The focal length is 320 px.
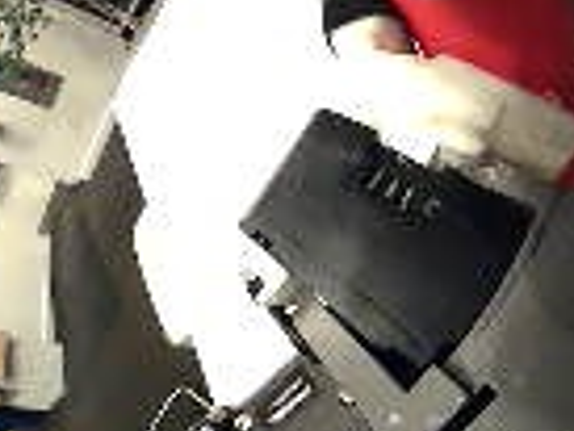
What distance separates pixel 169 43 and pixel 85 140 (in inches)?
105.87

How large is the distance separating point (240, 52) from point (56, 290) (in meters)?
3.359

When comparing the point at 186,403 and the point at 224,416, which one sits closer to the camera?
the point at 224,416

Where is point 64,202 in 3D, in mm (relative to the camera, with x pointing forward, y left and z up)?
(3003, 2484, 118)

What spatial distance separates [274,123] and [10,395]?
9.588 ft

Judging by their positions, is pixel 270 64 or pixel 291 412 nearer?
pixel 291 412

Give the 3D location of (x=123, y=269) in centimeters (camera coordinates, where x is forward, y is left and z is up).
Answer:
(190.6, 104.8, -38.8)

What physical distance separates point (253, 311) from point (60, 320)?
3013mm

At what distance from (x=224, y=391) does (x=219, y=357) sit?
3.9cm

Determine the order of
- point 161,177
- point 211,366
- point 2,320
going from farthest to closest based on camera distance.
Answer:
point 2,320 → point 161,177 → point 211,366

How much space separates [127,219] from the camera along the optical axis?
2043 mm

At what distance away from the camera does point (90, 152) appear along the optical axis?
283.1cm

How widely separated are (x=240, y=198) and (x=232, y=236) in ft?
0.161

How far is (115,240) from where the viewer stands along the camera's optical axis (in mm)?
2092

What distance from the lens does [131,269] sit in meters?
1.829

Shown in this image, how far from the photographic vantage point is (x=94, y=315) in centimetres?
198.6

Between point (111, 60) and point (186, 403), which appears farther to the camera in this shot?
point (111, 60)

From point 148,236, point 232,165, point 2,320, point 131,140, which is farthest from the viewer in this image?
point 2,320

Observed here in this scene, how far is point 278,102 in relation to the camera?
1.339 feet

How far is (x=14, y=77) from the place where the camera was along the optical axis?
1.911 metres

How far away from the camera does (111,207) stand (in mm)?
2292

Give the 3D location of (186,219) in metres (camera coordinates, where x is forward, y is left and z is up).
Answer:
(0.465, 0.148, -0.008)

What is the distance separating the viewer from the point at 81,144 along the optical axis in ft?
8.925
